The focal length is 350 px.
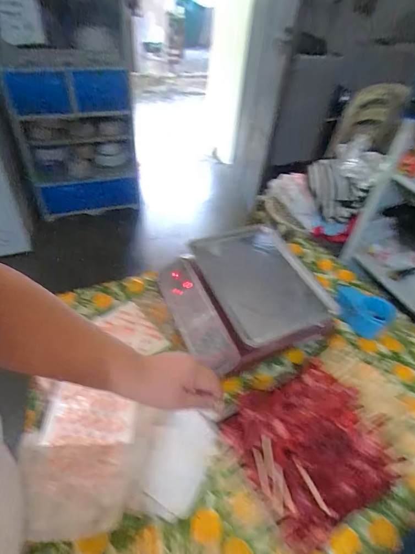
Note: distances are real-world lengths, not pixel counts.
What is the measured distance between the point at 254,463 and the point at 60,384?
1.290 feet

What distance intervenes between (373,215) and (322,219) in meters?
0.171

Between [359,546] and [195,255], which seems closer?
[359,546]

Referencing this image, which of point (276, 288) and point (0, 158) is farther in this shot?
point (0, 158)

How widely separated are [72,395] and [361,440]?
1.660 feet

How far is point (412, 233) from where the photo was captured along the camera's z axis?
3.615 ft

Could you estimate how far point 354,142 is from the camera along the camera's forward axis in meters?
1.230

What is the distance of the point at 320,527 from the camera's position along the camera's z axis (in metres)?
0.498

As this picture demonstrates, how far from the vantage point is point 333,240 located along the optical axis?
1240mm

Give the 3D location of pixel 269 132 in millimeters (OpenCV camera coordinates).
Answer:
(469, -1080, 2614)

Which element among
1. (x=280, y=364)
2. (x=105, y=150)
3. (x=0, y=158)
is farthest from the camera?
(x=105, y=150)

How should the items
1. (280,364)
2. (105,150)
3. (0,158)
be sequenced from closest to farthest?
(280,364)
(0,158)
(105,150)

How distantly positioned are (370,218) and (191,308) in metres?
0.739

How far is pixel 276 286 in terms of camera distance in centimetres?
83.7

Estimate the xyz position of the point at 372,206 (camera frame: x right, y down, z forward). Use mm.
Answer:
(542, -233, 1146)

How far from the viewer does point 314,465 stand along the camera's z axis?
52.2 cm

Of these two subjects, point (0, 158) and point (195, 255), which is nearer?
point (195, 255)

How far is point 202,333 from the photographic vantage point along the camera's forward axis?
0.747 metres

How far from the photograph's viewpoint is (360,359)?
0.804 m

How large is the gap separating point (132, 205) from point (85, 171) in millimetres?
367

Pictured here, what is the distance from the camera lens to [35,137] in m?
1.857

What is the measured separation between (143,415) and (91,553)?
0.672 feet

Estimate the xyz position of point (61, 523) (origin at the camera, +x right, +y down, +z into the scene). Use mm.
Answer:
(-219, 370, 522)
